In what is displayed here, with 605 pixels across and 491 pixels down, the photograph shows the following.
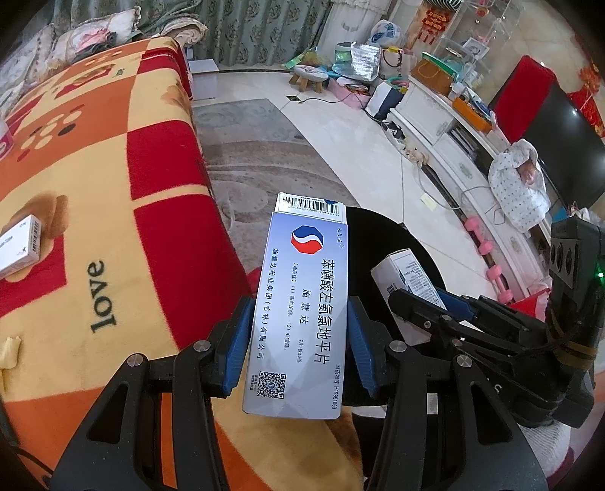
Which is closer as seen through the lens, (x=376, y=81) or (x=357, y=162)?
(x=357, y=162)

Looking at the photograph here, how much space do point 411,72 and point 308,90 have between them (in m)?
0.77

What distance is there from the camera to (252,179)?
2.794 ft

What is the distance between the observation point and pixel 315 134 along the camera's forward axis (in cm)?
113.3

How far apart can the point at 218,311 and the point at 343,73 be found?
6.351ft

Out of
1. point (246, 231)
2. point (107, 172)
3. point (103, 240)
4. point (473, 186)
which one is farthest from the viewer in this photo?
point (473, 186)

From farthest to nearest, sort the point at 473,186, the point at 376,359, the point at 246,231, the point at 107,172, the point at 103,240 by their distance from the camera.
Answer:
the point at 473,186 > the point at 246,231 > the point at 107,172 > the point at 103,240 > the point at 376,359

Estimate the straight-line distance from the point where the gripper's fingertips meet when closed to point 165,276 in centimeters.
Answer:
9.6

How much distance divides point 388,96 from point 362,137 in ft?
1.55

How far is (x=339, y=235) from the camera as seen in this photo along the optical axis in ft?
0.42

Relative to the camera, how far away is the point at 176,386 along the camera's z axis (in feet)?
0.18

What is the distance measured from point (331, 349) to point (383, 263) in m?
0.09

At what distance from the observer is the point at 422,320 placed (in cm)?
12.6

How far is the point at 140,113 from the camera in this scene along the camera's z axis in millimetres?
221

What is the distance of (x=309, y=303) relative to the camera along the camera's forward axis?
10.8cm

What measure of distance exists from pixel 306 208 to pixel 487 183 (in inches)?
54.68

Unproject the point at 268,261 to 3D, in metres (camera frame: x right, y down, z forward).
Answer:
(-0.015, 0.007, 0.114)

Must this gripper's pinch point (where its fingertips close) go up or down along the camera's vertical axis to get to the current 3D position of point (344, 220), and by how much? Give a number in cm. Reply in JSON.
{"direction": "up", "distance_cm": 5.1}

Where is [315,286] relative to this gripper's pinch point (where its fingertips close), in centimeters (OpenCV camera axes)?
(0.8, -1.6, -1.8)

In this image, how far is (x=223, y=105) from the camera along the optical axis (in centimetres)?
108.7

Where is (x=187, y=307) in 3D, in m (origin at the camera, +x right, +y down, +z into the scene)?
(-0.074, 0.040, 0.138)

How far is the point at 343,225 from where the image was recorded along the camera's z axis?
13.2 centimetres

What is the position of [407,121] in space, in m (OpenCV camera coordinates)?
(0.730, -0.852, 1.291)

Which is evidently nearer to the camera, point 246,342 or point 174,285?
point 246,342

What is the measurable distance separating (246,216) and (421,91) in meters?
1.34

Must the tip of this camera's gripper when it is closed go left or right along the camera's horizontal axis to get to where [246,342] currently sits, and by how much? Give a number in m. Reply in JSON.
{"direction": "left", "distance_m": 0.023}

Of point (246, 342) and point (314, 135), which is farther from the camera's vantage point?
point (314, 135)
